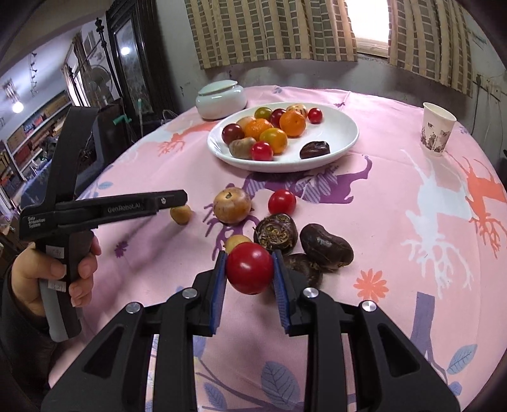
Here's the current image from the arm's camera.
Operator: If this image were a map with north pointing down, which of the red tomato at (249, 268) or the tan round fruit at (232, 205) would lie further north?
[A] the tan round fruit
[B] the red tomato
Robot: [B]
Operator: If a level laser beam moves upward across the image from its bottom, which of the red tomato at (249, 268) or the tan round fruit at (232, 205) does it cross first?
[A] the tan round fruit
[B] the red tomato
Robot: [B]
